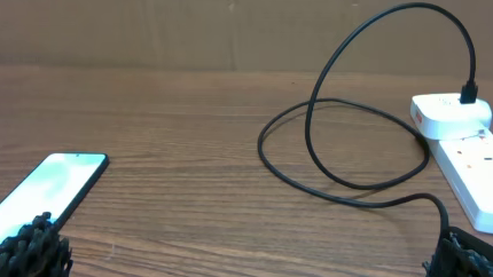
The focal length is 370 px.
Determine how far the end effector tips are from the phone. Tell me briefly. The gap between the jaw tips and the phone is about 34.8 cm.
